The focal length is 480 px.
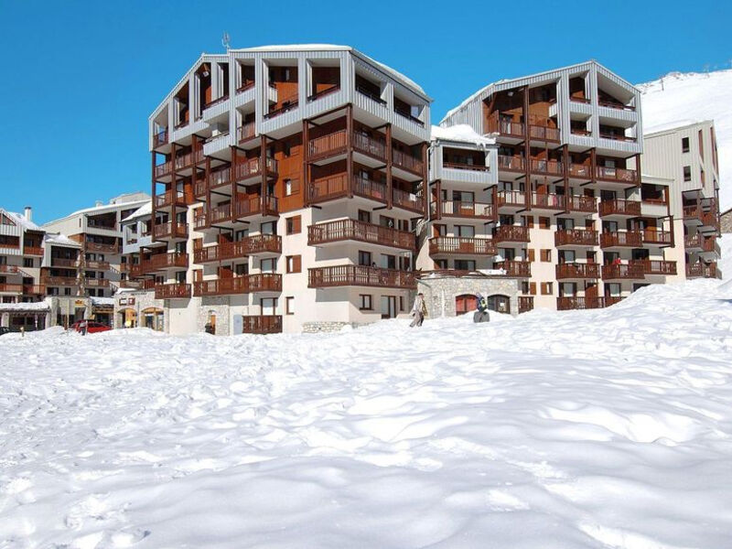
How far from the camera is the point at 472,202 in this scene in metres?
37.5

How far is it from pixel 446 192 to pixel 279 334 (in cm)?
1836

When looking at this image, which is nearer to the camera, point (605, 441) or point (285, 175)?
point (605, 441)

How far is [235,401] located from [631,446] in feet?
19.9

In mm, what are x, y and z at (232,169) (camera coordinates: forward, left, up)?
(34969, 9785, 7700)

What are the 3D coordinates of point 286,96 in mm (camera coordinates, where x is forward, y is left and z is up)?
(34594, 5755, 12940)

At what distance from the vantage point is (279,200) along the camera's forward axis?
3391cm

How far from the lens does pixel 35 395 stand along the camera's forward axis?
9164 millimetres

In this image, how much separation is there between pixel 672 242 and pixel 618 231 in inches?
247

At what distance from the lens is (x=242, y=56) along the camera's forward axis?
34875 mm

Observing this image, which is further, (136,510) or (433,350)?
(433,350)

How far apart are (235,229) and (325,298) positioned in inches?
457

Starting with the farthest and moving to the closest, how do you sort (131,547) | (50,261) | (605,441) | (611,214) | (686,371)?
(50,261), (611,214), (686,371), (605,441), (131,547)

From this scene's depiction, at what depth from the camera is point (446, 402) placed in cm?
672

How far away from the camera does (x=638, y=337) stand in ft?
39.0

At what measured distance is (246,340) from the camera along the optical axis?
2097cm

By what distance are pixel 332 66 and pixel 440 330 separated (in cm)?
2217

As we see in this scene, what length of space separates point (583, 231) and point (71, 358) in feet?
129

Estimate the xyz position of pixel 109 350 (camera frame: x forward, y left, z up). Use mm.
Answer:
(15602, 8416, -2505)

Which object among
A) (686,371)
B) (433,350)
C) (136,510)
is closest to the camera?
(136,510)

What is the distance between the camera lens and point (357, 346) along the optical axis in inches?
593

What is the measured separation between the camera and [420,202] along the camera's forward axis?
34.8 meters

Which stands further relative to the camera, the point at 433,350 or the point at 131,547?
the point at 433,350
